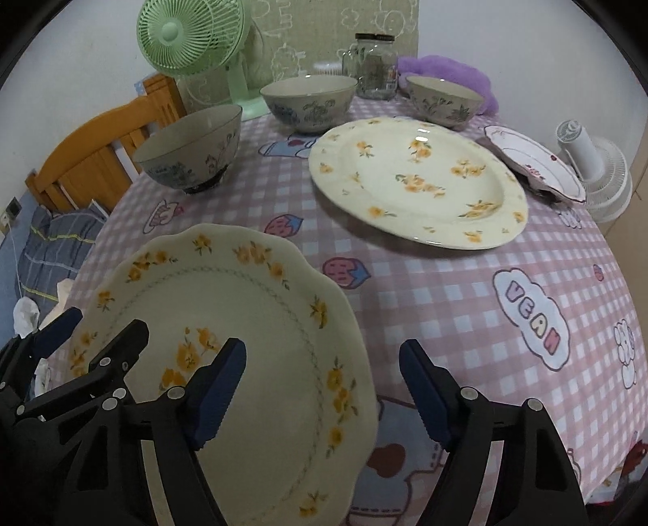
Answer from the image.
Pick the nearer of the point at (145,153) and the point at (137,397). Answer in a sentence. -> In the depth comparison of the point at (145,153) and the point at (137,397), the closer one is the point at (137,397).
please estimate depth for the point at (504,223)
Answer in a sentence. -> The distance between the lens and the point at (504,223) is 14.5 centimetres.
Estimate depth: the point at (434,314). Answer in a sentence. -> Measured from the camera, the point at (434,314) is 14.9 centimetres away.
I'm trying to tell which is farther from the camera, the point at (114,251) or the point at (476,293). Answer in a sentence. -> Looking at the point at (114,251) and the point at (476,293), the one further back is the point at (114,251).
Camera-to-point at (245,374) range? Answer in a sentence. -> Relative to the camera, the point at (245,374) sits at a depth of 13.2 centimetres.
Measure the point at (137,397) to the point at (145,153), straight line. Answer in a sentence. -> The point at (137,397) and the point at (145,153) sit about 23.9 centimetres from each other.
